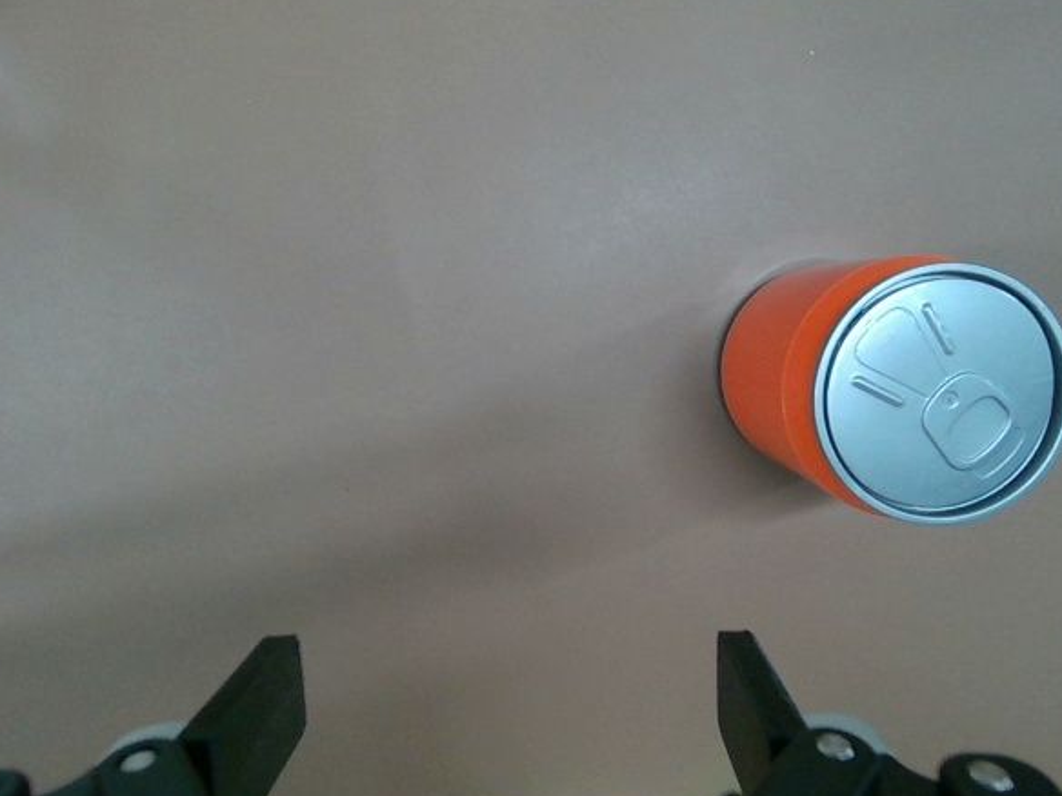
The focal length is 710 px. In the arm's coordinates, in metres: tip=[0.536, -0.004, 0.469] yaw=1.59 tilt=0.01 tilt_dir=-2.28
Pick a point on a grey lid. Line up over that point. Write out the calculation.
Grey lid: pixel (946, 369)
Spot straight below the gripper: (546, 396)
Offset right in the picture: about 0.253 m
Offset up in the picture: about 0.037 m
Picture right, in the arm's axes = (cos(yaw), sin(yaw)) = (cos(1.59), sin(1.59)) = (-0.019, 1.000)
Picture up, in the arm's axes = (-sin(yaw), cos(yaw)) = (-1.000, -0.019)
Move = offset right * picture right + offset up * picture up = 0.253 * (-0.019, 1.000) + 0.037 * (-1.000, -0.019) = (-0.042, 0.252) m
Goal = tip + move = (0.536, -0.004) + (-0.042, 0.252) = (0.494, 0.248) m
Length of the move = sqrt((-0.042)^2 + 0.252^2) = 0.255 m
Lined up already (within 0.02 m)? 0.255 >= 0.02, so no
